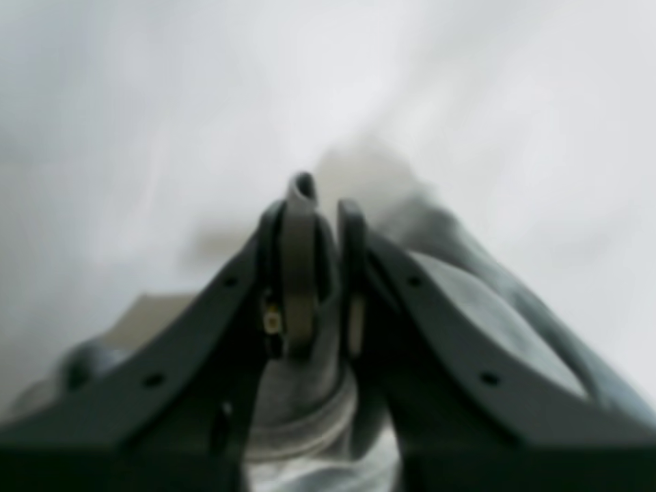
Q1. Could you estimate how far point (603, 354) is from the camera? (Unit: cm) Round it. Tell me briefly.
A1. The z-distance from the camera to point (603, 354) is 17cm.

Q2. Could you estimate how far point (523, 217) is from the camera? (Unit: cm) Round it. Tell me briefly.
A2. The z-distance from the camera to point (523, 217) is 18cm.

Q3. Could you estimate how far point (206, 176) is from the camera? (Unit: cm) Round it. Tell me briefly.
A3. The z-distance from the camera to point (206, 176) is 17cm.

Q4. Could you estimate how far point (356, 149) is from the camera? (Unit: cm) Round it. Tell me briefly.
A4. The z-distance from the camera to point (356, 149) is 17cm.

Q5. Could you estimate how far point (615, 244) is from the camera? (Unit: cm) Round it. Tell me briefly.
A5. The z-distance from the camera to point (615, 244) is 18cm.

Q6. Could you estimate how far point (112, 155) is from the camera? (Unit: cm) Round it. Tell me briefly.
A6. The z-distance from the camera to point (112, 155) is 16cm.

